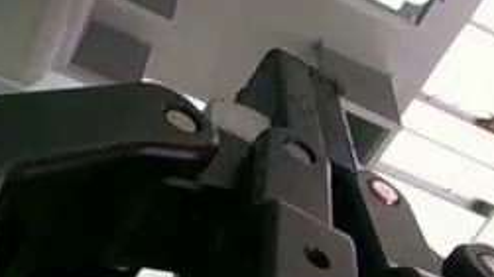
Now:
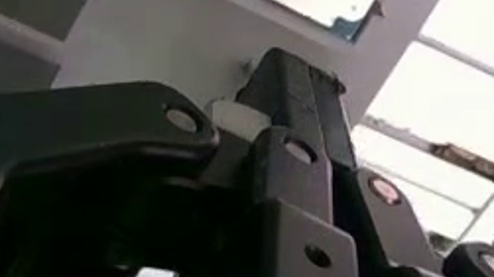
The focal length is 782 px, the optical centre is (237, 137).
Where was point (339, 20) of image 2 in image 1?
[406, 4]
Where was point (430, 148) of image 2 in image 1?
[476, 121]
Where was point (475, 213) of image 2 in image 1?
out of view
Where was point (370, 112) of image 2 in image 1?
[425, 89]
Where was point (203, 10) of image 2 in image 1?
out of view
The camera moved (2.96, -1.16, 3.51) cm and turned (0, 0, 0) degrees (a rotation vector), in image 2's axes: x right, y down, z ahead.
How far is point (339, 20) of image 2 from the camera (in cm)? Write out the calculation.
In image 1: (406, 4)
Lens distortion: small
Without the rotation = (406, 4) rotated by (0, 0, 0) degrees = (406, 4)
Parallax in x = 406 − 339 = 67 px
Pixels from centre = 406 − 237 = 169 px
Depth = (focal length × move right − pixels from centre × move ahead) ÷ parallax = (782 × 2.96 − 169 × 3.51) ÷ 67 = (2314.72 − 593.19) ÷ 67 = 1721.53 ÷ 67 = 25.7 cm
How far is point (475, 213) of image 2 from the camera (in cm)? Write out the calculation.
In image 1: out of view, so can't triangulate
Depth by eye ≈ 32.2 cm
